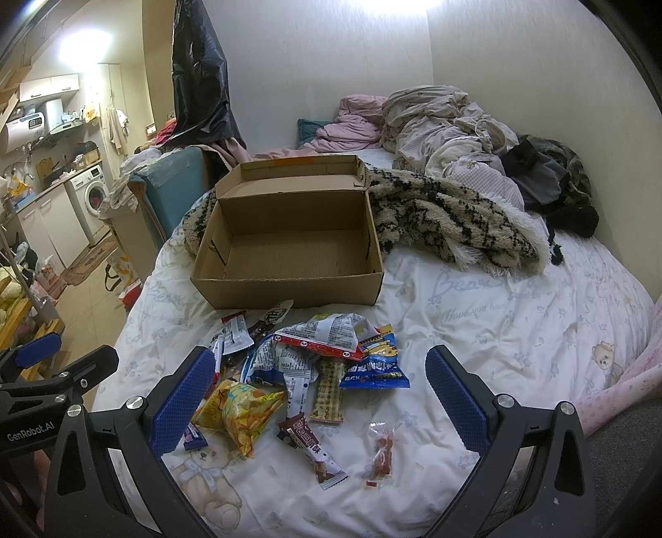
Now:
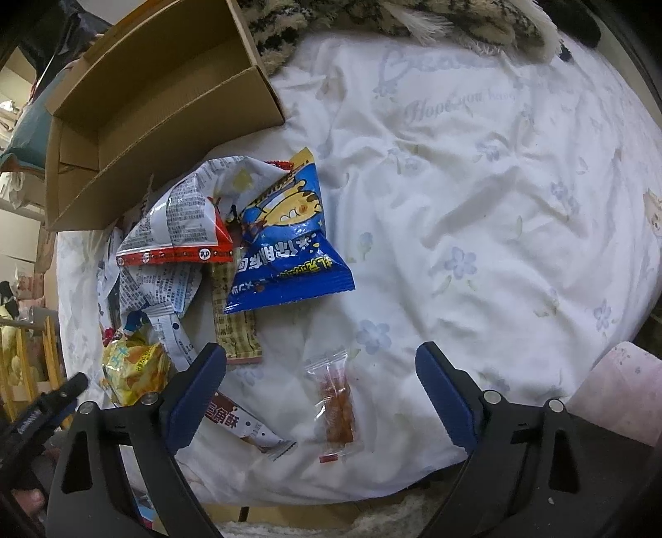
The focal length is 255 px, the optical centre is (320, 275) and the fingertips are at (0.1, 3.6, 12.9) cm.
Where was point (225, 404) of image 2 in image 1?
[314, 439]
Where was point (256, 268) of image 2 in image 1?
[362, 371]
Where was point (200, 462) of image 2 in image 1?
[253, 486]
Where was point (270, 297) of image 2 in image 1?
[367, 384]
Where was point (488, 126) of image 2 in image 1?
[484, 325]
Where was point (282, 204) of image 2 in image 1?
[378, 347]
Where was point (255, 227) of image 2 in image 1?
[364, 353]
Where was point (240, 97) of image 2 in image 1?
[363, 285]
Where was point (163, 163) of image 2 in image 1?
[300, 296]
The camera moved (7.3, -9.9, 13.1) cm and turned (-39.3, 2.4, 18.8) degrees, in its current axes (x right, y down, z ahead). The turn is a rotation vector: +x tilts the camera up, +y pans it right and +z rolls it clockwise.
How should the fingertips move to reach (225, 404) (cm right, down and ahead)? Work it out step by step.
In image 1: (314, 439)
Lens distortion: too large to triangulate
Estimated depth: about 14.4 cm
Right of the camera: about -6.3 cm
Down from the camera: about 8.5 cm
From the fingertips = (right, down, depth) - fingertips = (-6.3, 8.5, 14.4) - (0.1, 3.6, 12.9) = (-6.4, 4.9, 1.5) cm
Between the fingers? no
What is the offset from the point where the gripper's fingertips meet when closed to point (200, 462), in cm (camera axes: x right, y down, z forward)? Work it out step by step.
In image 1: (253, 486)
Lens distortion: significant, but it mostly cancels in the depth
Without the rotation = (253, 486) rotated by (39.3, -2.4, -18.8) degrees = (289, 288)
Parallax in y = 288 - 462 = -174 px
Pixels from centre = 288 - 275 = 13 px
Depth = (focal length * move down - pixels from centre * move ahead) / parallax = (255 * (-9.9) - 13 * 13.1) / (-174) = (-2524.5 - 170.3) / (-174) = -2694.8 / (-174) = 15.5 cm
Right of the camera: about -10.2 cm
Down from the camera: about 15.8 cm
From the fingertips = (right, down, depth) - fingertips = (-10.2, 15.8, 15.5) - (0.1, 3.6, 12.9) = (-10.3, 12.2, 2.6) cm
Between the fingers? no
